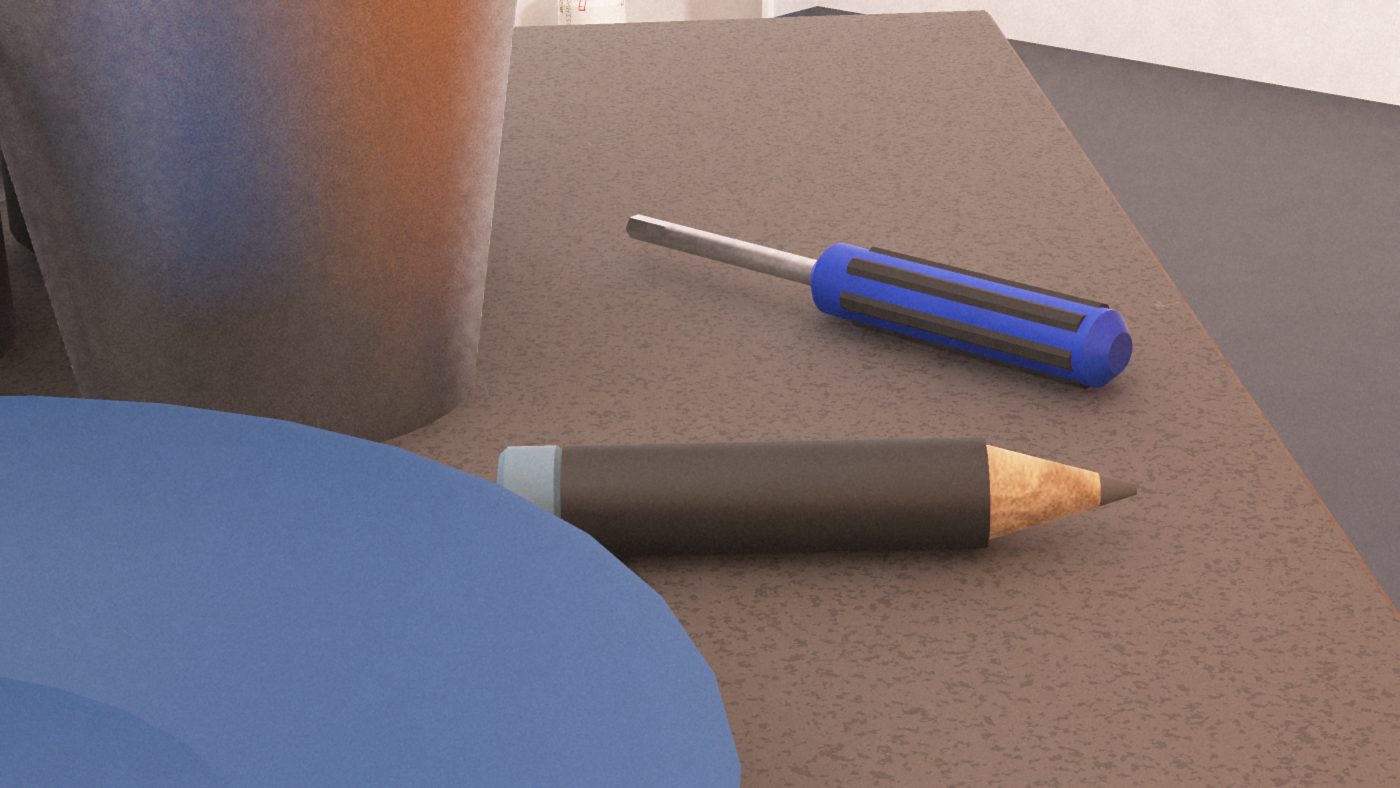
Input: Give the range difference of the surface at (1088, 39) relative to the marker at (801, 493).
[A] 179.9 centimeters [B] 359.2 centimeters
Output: B
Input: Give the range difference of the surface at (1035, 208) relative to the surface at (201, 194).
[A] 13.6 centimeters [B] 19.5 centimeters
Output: A
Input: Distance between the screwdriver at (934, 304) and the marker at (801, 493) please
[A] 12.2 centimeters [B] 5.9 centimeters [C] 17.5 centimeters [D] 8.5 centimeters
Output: D
